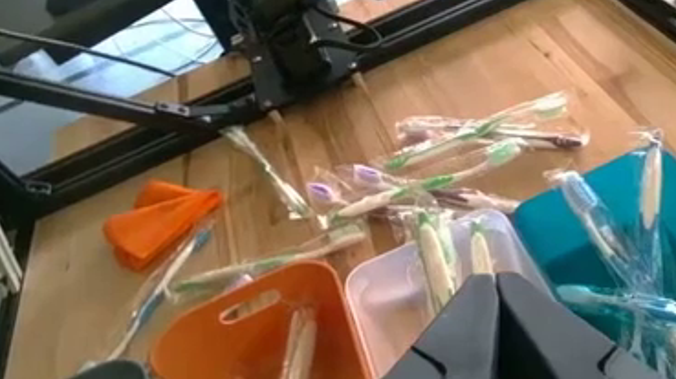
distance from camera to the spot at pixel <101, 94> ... 69.6 cm
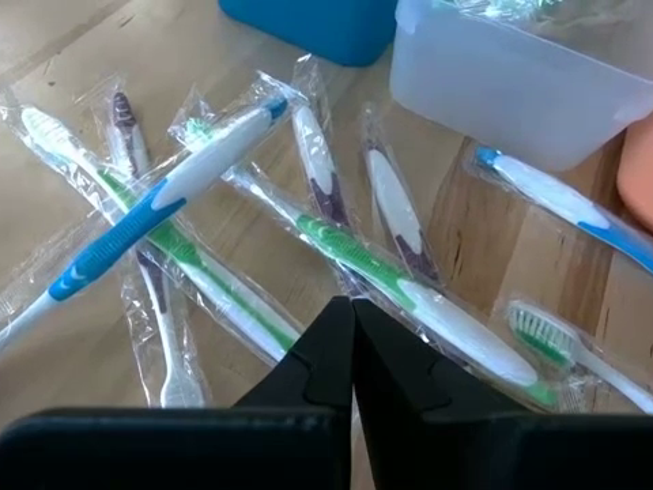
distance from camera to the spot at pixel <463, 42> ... 19.9 cm
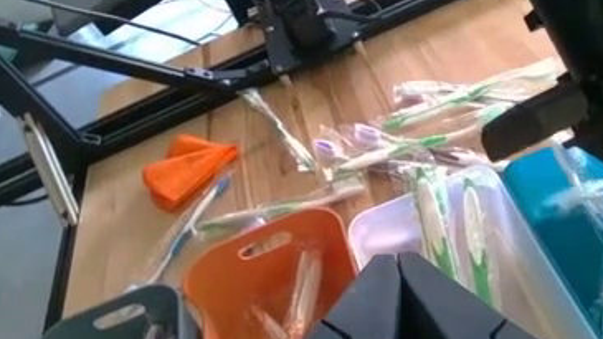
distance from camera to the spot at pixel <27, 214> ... 224.3 cm
